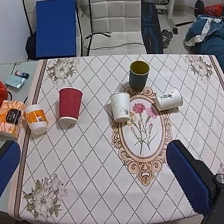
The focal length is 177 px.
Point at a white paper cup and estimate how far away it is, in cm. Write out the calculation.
Location: (120, 107)
Edges: (118, 91), (123, 122)
Size in the image = sqrt((123 - 118)^2 + (122 - 91)^2) = 31 px
Actual size ≈ 10.9 cm
Depth = focal length * actual size / size in the image = 177 * 10.9 / 31 = 62.2 cm
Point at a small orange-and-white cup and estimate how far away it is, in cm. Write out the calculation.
Location: (36, 119)
Edges: (31, 105), (42, 134)
Size in the image = sqrt((42 - 31)^2 + (134 - 105)^2) = 31 px
Actual size ≈ 11.3 cm
Depth = focal length * actual size / size in the image = 177 * 11.3 / 31 = 64.5 cm
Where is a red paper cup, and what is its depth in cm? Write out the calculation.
Location: (70, 106)
Edges: (65, 122), (72, 87)
Size in the image = sqrt((72 - 65)^2 + (122 - 87)^2) = 36 px
Actual size ≈ 12.9 cm
Depth = focal length * actual size / size in the image = 177 * 12.9 / 36 = 63.4 cm
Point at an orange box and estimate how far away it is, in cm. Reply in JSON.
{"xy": [8, 119], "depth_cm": 62.4}
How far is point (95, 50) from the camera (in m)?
1.32
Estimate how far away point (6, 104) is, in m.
0.66
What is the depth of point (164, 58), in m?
0.80
